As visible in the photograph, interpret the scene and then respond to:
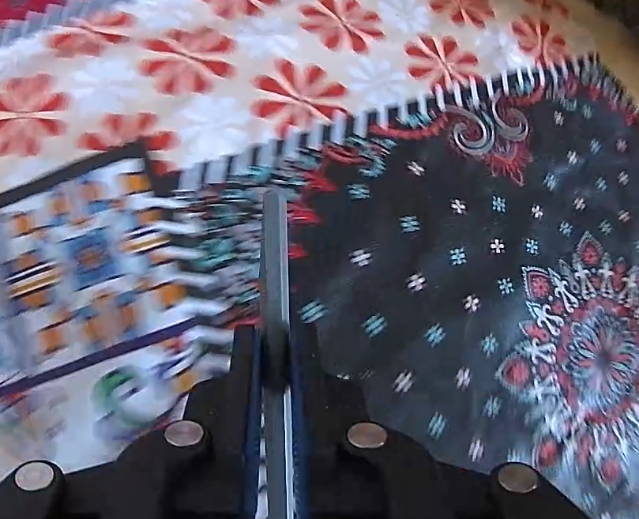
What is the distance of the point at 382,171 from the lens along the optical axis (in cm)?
18.4

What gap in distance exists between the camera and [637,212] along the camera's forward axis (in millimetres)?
203

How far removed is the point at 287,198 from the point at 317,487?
0.384ft

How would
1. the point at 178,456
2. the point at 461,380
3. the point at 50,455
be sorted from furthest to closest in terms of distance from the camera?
1. the point at 461,380
2. the point at 50,455
3. the point at 178,456

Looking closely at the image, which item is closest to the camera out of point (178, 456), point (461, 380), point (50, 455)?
point (178, 456)

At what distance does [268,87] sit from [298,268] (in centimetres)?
7.5

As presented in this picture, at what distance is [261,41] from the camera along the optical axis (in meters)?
0.191

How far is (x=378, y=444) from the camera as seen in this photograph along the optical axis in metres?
0.079

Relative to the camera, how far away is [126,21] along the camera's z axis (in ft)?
0.604

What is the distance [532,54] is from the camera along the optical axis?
0.727 feet

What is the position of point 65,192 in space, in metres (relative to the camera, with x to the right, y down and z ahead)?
(-0.093, -0.023, 0.159)

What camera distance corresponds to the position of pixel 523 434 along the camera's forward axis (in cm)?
16.2

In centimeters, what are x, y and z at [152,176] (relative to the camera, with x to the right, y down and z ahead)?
(-6.0, -3.0, 16.7)

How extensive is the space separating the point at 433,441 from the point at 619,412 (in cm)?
9.0

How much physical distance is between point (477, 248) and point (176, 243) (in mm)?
112

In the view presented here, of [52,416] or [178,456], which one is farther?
[52,416]

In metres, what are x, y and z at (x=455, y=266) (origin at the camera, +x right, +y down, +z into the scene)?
(0.051, 0.003, 0.178)

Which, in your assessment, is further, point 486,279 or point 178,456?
point 486,279

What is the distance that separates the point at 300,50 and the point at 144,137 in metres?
0.076

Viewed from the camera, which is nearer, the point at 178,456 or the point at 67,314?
the point at 178,456

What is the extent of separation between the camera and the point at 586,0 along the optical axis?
21.7 cm

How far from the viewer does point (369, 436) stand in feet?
0.267

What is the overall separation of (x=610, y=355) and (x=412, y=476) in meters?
0.153
